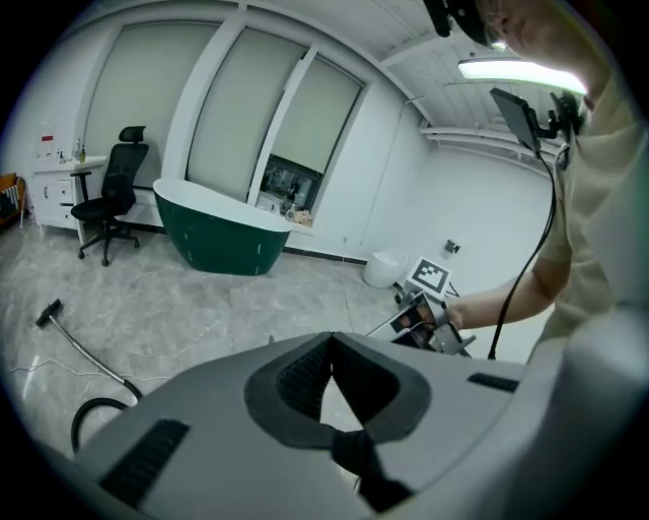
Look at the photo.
Input: Tell me which of the spot at [401, 246] and the dark green bathtub at [218, 237] is more distant from the lens.
Output: spot at [401, 246]
Input: What's the straight distance from the spot at [253, 285] over to the dark green bathtub at [218, 237] in meters?
Output: 0.52
Input: What's the distance from my viewpoint to the spot at [343, 119] in meters?
Output: 1.56
Input: I'd like the distance from the camera to the spot at [450, 156]. (in meters)
Output: 1.76
Input: Pick the nearer of the spot at [253, 285] and the spot at [380, 272].
Output: spot at [253, 285]
Input: Guess how far the spot at [457, 223] is from the lens. (in meters)
Output: 1.73
Input: Straight-line distance, the spot at [457, 223] to the spot at [343, 119] in meters?
Output: 2.07
Input: Could you estimate how far the spot at [304, 305] is from the camera in meters?
Output: 1.35
